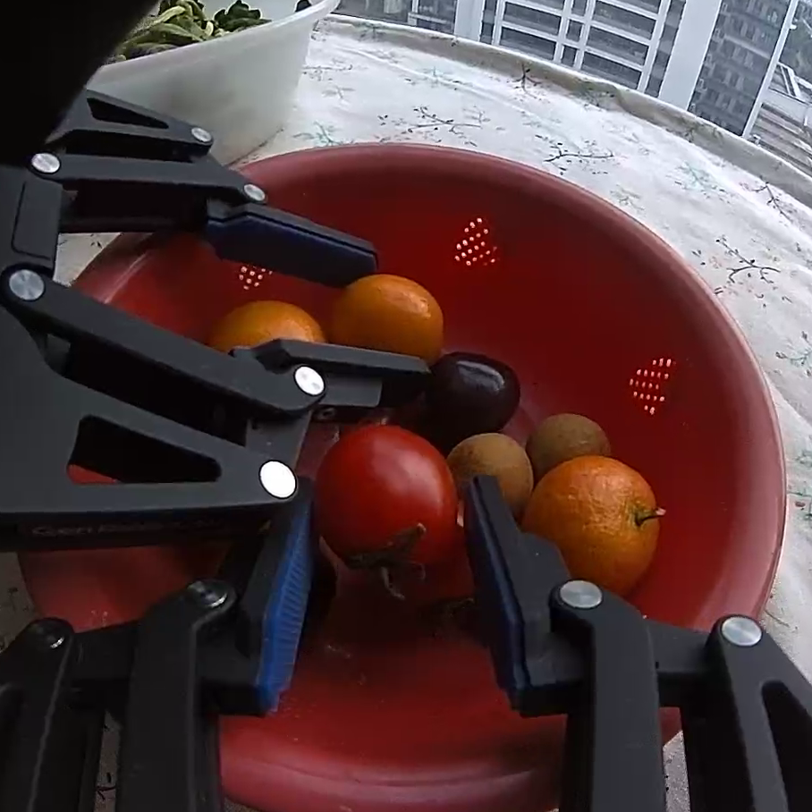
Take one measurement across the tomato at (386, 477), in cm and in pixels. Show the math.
Actual size ≈ 3.0 cm
Endpoints: (386, 423), (388, 561)
Size in the image = sqrt((388 - 386)^2 + (561 - 423)^2) = 138 px
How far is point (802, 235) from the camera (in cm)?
28.3
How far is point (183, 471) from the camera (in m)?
0.092
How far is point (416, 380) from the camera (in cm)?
15.1
